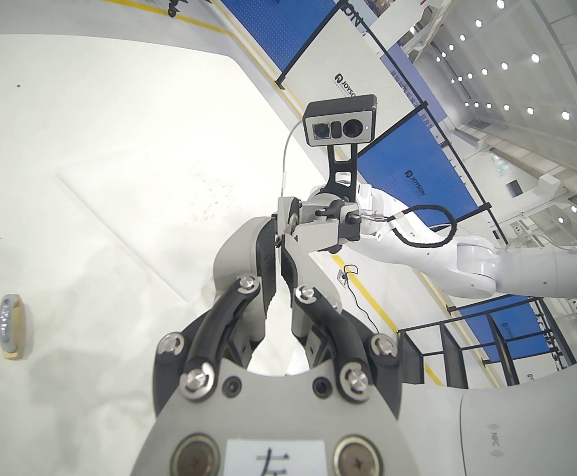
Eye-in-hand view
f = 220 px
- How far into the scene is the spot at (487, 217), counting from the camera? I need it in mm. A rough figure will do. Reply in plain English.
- From where the picture was taken, the spot at (487, 217) is about 2660 millimetres away.
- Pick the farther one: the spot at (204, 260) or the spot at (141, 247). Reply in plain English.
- Of the spot at (204, 260) and the spot at (141, 247), the one farther from the camera is the spot at (204, 260).
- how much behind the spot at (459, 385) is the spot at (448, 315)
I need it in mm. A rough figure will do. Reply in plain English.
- From the camera, the spot at (448, 315) is more distant than the spot at (459, 385) by 2129 millimetres.
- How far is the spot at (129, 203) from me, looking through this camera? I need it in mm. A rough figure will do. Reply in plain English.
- The picture puts the spot at (129, 203) at a depth of 256 millimetres.
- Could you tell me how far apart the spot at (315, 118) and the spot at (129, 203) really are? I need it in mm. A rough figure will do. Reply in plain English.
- Measured in 3D, the distance from the spot at (315, 118) to the spot at (129, 203) is 236 millimetres.
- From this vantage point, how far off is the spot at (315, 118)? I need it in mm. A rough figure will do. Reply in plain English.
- The camera is separated from the spot at (315, 118) by 215 millimetres.
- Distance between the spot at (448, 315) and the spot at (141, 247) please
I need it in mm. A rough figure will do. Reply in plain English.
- The distance from the spot at (448, 315) to the spot at (141, 247) is 4780 millimetres.
